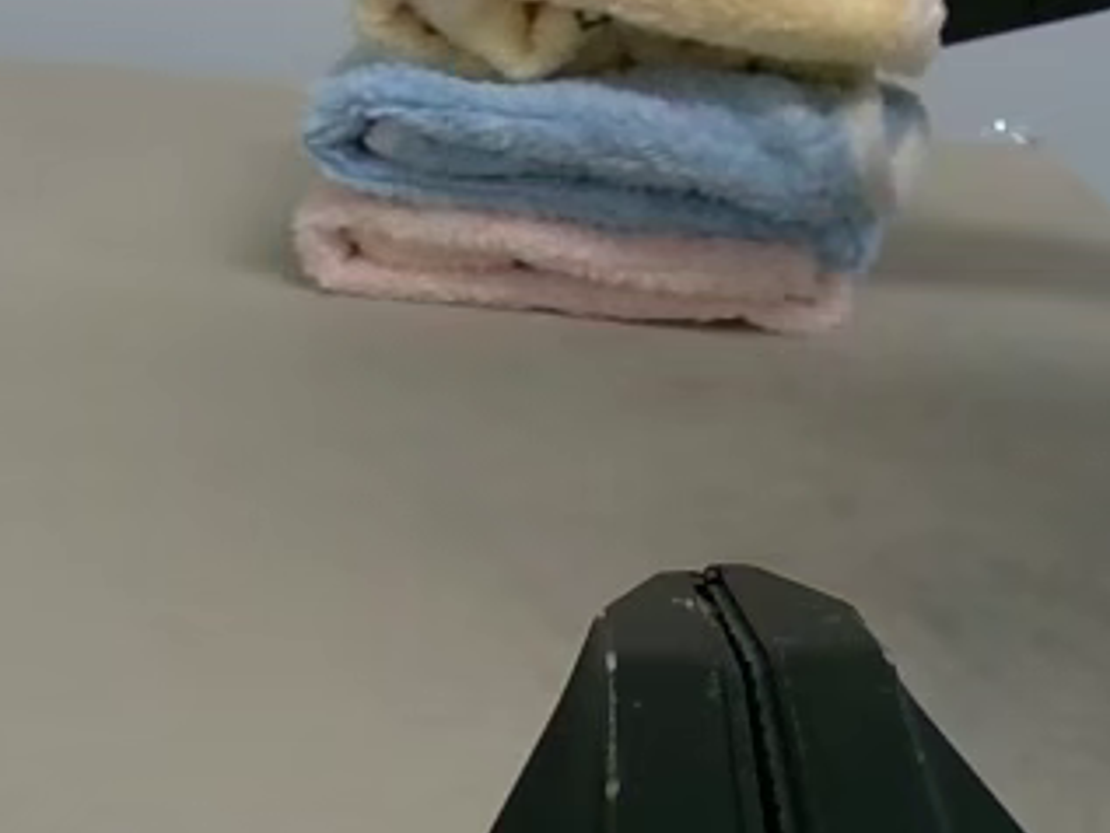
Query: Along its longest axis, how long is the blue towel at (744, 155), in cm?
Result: I'd say 14.6 centimetres.
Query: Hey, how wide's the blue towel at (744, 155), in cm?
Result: Approximately 3.7 centimetres.
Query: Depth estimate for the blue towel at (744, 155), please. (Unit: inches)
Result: Its depth is about 12.9 inches.
